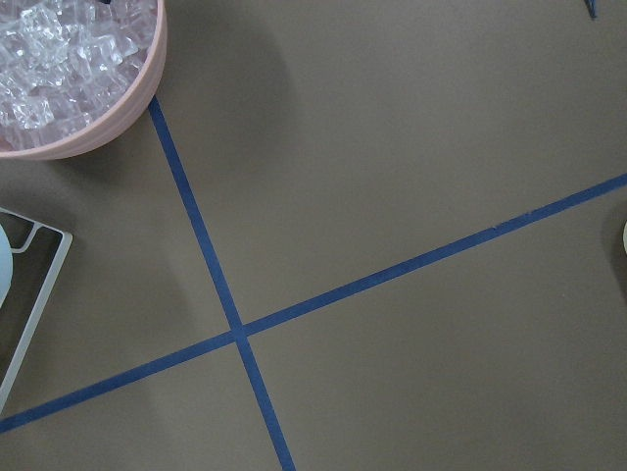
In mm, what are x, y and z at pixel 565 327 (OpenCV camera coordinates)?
(215, 76, 388)

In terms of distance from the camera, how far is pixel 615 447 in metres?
0.382

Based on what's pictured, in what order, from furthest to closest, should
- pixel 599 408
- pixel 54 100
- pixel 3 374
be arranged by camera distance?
1. pixel 599 408
2. pixel 3 374
3. pixel 54 100

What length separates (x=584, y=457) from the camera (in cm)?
38.0

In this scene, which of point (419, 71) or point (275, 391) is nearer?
point (275, 391)

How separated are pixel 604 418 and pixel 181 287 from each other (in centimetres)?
37.3

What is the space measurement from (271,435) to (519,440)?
206 mm

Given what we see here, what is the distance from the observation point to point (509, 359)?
385 mm

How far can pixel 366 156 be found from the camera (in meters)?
0.394

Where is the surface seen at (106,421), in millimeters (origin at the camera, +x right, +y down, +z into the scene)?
(-168, 148, 367)

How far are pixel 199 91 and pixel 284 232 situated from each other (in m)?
0.142

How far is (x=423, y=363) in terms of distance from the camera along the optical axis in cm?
38.1

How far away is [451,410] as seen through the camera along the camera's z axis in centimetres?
37.9

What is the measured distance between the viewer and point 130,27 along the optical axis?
330mm

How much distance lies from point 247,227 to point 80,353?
0.170m

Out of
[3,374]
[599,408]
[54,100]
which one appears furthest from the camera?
[599,408]

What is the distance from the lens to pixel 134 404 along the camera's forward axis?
369 mm

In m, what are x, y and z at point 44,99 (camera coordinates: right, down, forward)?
(-0.191, -0.098, 0.322)

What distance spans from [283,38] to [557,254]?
0.995 ft

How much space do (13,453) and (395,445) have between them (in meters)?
0.308

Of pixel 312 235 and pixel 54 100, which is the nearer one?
pixel 54 100

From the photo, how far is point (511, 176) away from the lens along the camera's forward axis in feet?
1.304

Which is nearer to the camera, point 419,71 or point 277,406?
point 277,406
